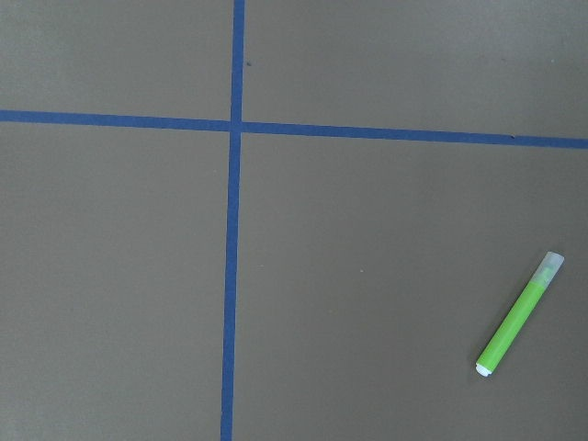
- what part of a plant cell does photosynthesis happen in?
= the chloroplast
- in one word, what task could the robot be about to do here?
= picking
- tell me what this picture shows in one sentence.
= a green stick-like object with a pale, translucent-looking end lies on a plain grey surface crossed by two blue lines.
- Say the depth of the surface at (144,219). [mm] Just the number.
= 378
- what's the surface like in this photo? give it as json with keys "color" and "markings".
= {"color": "grey", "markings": "crossing blue lines"}
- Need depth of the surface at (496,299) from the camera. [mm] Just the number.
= 406
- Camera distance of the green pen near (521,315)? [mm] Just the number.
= 394
